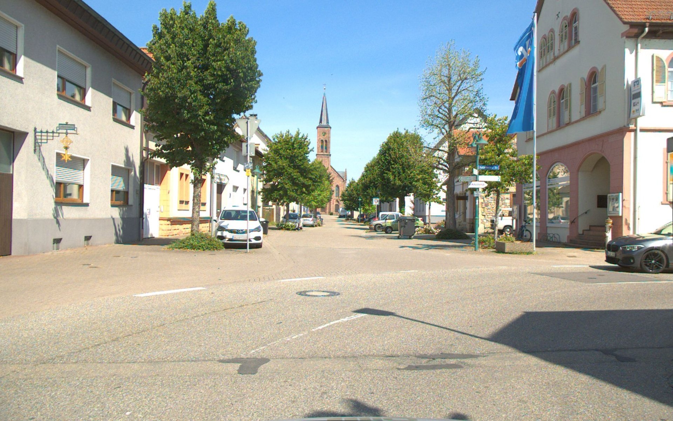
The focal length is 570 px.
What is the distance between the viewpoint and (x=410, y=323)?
7.43 metres

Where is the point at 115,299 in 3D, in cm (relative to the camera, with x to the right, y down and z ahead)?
(-360, 140, 899)

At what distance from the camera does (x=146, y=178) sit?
84.0 feet

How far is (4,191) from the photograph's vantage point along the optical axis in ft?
48.3

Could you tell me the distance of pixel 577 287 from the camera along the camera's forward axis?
11.3m

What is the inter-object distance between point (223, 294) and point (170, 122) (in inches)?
417

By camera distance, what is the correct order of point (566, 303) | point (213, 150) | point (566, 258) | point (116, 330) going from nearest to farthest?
point (116, 330)
point (566, 303)
point (566, 258)
point (213, 150)

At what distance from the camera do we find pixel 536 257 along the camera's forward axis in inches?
734

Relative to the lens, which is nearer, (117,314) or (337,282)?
(117,314)

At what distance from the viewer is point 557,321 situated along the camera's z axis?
7779 millimetres

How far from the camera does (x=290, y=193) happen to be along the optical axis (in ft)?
162

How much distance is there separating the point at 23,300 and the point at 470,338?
6.56 m

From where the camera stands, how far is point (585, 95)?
25491 millimetres

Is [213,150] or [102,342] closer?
[102,342]

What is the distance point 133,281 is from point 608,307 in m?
8.62

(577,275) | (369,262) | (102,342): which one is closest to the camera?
(102,342)

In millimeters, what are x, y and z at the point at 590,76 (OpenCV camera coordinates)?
(11073, -5539, 25241)

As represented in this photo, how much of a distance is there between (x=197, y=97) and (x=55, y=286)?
30.6ft

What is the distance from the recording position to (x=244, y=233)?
20300 millimetres

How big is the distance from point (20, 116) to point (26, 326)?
975cm

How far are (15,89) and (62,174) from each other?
348 cm

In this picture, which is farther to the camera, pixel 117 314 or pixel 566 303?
pixel 566 303

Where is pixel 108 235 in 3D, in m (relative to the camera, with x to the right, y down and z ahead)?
(-8.40, 0.96, 20.33)
